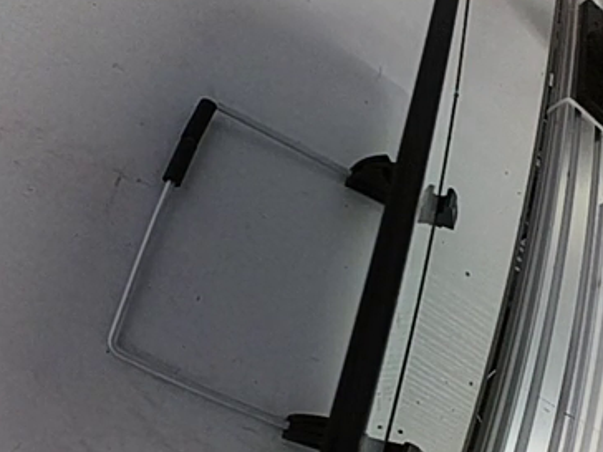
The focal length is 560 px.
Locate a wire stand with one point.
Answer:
(135, 272)

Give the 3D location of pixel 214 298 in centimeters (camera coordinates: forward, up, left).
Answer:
(28.5, -3.7, 4.5)

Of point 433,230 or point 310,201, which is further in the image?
point 433,230

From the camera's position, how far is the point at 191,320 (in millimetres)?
276

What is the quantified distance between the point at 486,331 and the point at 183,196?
0.211 m

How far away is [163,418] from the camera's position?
0.252m

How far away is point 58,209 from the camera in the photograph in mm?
267

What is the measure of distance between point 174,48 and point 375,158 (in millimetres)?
143

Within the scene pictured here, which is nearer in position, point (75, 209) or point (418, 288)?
point (75, 209)

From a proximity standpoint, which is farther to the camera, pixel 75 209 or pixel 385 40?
pixel 385 40

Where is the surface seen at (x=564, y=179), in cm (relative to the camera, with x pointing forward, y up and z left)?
(43.6, 3.9, -21.9)

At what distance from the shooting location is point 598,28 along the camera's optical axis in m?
0.550

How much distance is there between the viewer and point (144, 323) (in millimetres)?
265

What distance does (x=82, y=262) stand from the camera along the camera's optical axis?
0.263 metres

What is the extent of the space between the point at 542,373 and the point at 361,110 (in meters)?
0.217

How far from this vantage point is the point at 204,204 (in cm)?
30.2

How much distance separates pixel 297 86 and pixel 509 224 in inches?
7.28

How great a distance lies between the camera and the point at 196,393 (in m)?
0.263
